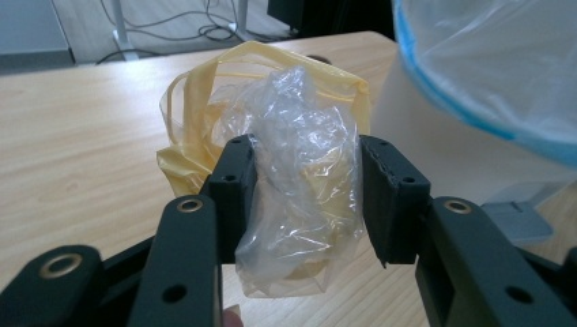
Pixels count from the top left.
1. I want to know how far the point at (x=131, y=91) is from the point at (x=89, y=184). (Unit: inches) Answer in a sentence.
The distance of the point at (x=131, y=91) from the point at (x=89, y=184) is about 6 in.
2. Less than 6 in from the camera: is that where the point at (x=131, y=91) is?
No.
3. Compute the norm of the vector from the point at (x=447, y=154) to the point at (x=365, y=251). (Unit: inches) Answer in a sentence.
The Euclidean distance from the point at (x=447, y=154) to the point at (x=365, y=251) measures 4 in.
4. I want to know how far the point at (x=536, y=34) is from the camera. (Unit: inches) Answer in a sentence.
Seen from the camera, the point at (x=536, y=34) lies at a depth of 7 in.
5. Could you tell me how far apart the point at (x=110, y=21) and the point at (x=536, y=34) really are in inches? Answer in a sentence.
The point at (x=110, y=21) and the point at (x=536, y=34) sit about 86 in from each other.
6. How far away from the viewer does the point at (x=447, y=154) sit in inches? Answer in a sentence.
From the viewpoint of this photo, the point at (x=447, y=154) is 10 in away.
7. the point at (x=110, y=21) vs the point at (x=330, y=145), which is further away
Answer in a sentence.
Ranking the point at (x=110, y=21) and the point at (x=330, y=145) by depth, the farther comes out as the point at (x=110, y=21).
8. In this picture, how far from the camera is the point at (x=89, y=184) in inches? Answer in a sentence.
The image puts the point at (x=89, y=184) at a depth of 10 in.
